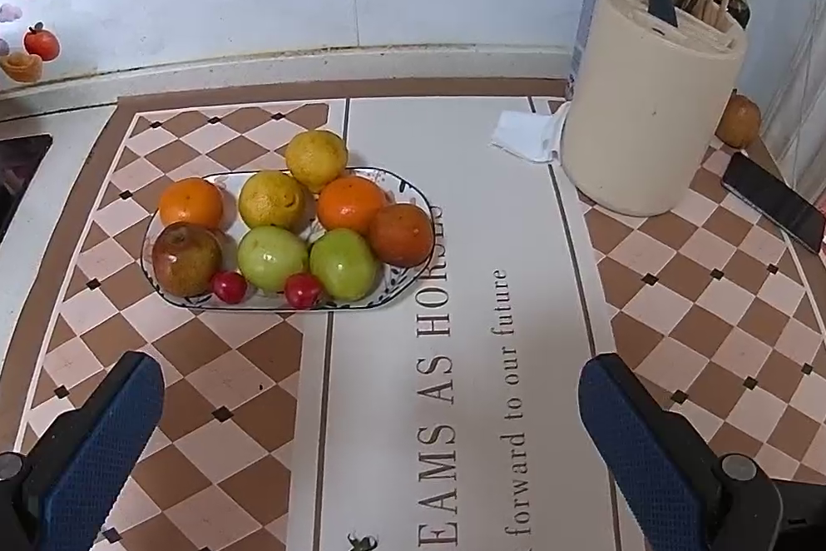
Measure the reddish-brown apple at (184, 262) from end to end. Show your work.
Physical span ≈ 6.3 cm
Opposite edges: (177, 296), (194, 224)
Span in pixels = sqrt((194 - 177)^2 + (296 - 224)^2) = 74 px
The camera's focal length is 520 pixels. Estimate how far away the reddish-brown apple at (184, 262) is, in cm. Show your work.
Depth = focal length * physical span / span in pixels = 520 * 6.3 / 74 = 44.3 cm
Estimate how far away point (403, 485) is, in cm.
34.6
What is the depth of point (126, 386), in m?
0.10
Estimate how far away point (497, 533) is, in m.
0.32
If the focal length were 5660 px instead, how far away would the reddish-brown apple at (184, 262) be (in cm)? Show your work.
Depth = focal length * physical span / span in pixels = 5660 * 6.3 / 74 = 481.9 cm
